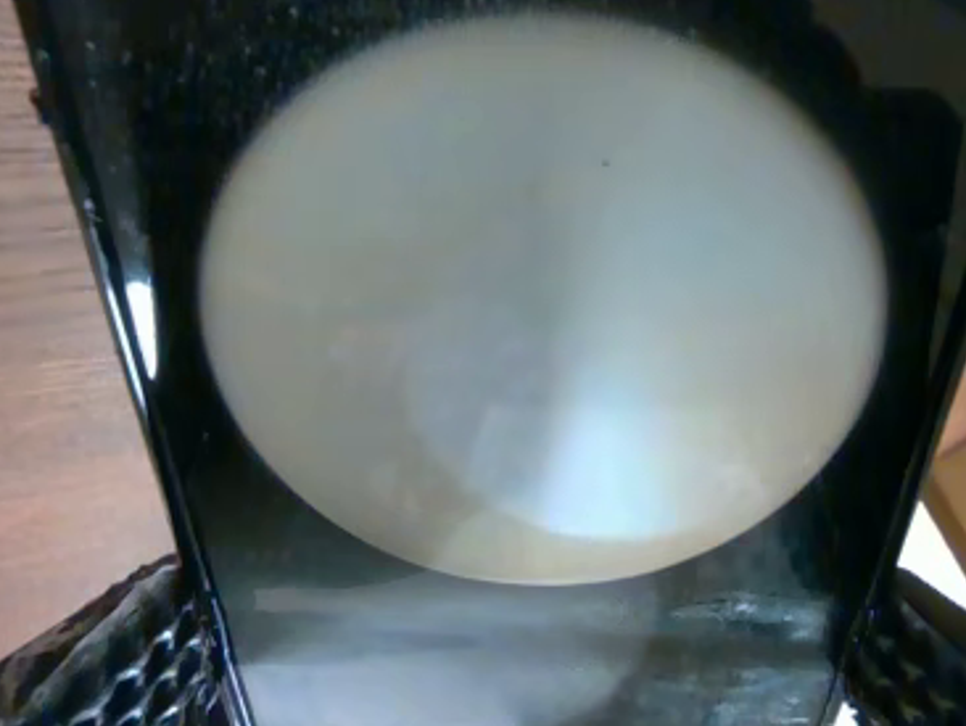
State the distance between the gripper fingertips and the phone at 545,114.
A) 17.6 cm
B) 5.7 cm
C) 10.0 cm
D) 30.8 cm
B
